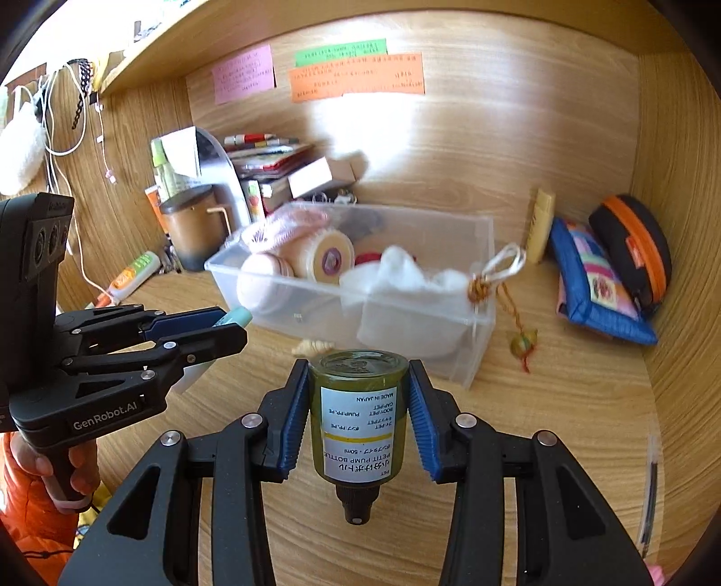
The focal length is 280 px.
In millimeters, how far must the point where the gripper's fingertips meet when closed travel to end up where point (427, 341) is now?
81

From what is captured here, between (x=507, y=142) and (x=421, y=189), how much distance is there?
14.8 cm

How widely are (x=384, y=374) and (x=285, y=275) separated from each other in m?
0.20

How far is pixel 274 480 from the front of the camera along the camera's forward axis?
0.207 ft

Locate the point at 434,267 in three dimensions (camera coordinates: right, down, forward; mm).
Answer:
(95, -39, 328)

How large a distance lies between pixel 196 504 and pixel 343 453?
0.06 metres

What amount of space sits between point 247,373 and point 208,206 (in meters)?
0.26

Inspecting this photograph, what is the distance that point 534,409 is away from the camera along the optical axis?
0.18 metres

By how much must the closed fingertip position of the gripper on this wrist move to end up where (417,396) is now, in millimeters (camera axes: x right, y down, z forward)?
(21, -3, -36)

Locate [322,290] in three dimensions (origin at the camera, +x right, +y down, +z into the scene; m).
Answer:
(-0.024, -0.007, 0.199)

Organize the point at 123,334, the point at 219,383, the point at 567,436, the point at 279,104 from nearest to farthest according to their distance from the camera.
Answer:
the point at 123,334
the point at 567,436
the point at 219,383
the point at 279,104

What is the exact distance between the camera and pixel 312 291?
203mm

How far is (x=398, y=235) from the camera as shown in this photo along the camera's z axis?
32.0 centimetres

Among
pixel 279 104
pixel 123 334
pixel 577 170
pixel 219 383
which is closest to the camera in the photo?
pixel 123 334

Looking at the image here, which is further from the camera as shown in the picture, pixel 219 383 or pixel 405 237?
pixel 405 237

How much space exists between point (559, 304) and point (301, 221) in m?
0.29

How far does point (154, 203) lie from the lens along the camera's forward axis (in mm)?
399

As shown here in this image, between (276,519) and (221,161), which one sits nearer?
(276,519)

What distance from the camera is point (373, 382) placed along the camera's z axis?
9.3 cm

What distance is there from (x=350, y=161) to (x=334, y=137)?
47 millimetres

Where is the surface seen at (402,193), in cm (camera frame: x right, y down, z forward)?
(7.0, -16.1, 39.8)

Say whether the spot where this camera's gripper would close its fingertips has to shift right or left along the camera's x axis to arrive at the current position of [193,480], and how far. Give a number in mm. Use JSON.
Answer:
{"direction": "left", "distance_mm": 50}

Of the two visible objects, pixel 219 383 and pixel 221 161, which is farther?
pixel 221 161

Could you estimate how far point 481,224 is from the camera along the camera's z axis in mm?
269

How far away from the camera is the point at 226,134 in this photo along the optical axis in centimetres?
43.3

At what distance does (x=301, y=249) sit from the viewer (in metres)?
0.27

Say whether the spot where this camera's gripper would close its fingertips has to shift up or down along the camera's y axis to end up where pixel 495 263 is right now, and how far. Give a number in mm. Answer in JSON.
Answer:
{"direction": "up", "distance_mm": 62}
